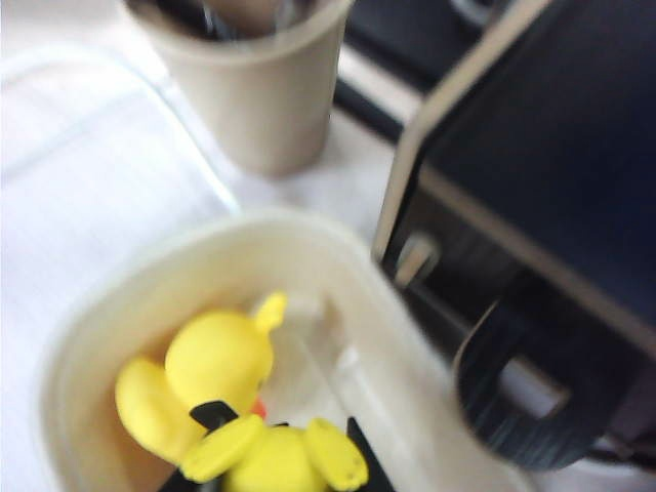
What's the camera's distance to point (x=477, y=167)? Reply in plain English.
About 8.8 cm.
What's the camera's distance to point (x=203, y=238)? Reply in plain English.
About 15.2 cm.
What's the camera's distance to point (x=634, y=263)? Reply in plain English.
About 8.3 cm.
